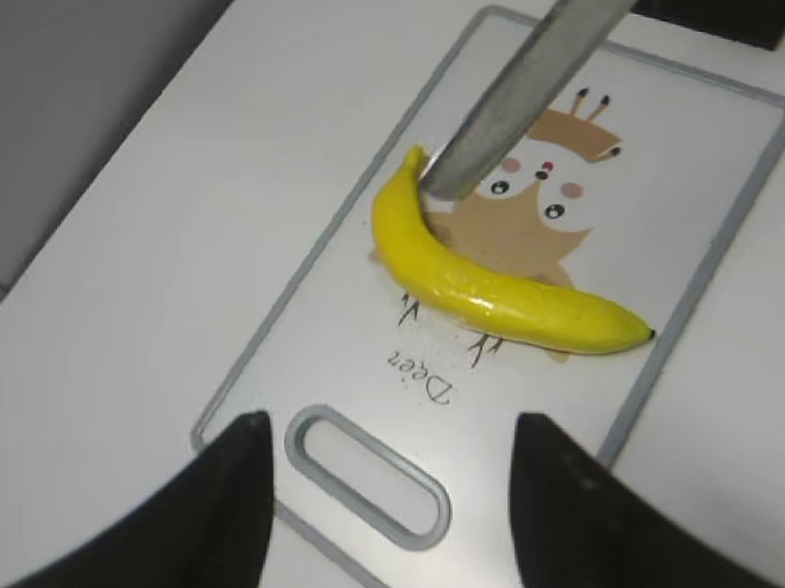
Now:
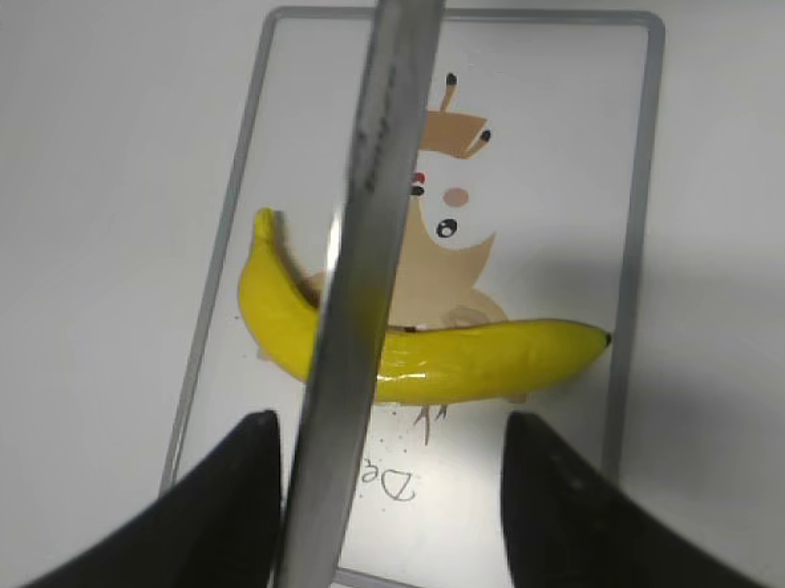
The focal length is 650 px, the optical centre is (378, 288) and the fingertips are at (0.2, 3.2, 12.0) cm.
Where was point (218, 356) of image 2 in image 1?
[339, 249]
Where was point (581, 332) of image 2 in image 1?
[630, 320]
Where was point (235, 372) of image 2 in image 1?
[346, 267]
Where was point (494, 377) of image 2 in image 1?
[547, 325]
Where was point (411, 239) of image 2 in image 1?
[521, 209]
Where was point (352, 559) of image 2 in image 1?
[381, 432]
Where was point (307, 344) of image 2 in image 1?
[415, 251]
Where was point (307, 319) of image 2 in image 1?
[421, 234]
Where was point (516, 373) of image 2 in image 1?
[565, 329]
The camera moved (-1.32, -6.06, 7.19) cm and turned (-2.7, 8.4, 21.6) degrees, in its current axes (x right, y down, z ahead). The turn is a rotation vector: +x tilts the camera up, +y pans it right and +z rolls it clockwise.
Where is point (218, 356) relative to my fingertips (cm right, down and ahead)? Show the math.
In image 1: (339, 249)
Lens distortion: small
With the camera's turn undone = (339, 249) rotated by (2.7, -8.4, -21.6) degrees = (226, 253)
Parallax in y = 253 - 356 = -103 px
Pixels from centre = 253 - 288 = -35 px
Depth = (focal length * move down - pixels from centre * move ahead) / parallax = (650 * (-6.06) - (-35) * 7.19) / (-103) = (-3939 - (-251.65)) / (-103) = -3687.35 / (-103) = 35.8 cm
Right of the camera = (x - centre x) * depth / focal length = (218 - 378) * 35.8 / 650 = -8.8 cm
Down from the camera = (y - centre y) * depth / focal length = (356 - 288) * 35.8 / 650 = 3.7 cm
Offset = (right, down, depth) - fingertips = (-8.8, 3.7, 35.8) - (0.2, 3.2, 12.0) = (-9.0, 0.5, 23.8) cm
Between the fingers? no
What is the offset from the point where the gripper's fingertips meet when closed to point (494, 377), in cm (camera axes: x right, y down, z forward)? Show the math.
In image 1: (547, 325)
Lens distortion: small
With the camera's turn undone = (547, 325) rotated by (2.7, -8.4, -21.6) degrees = (447, 249)
Parallax in y = 249 - 377 = -128 px
Pixels from centre = 249 - 288 = -39 px
Depth = (focal length * move down - pixels from centre * move ahead) / parallax = (650 * (-6.06) - (-39) * 7.19) / (-128) = (-3939 - (-280.41)) / (-128) = -3658.59 / (-128) = 28.6 cm
Right of the camera = (x - centre x) * depth / focal length = (494 - 378) * 28.6 / 650 = 5.1 cm
Down from the camera = (y - centre y) * depth / focal length = (377 - 288) * 28.6 / 650 = 3.9 cm
Offset = (right, down, depth) - fingertips = (5.1, 3.9, 28.6) - (0.2, 3.2, 12.0) = (4.9, 0.7, 16.6) cm
Between the fingers? no
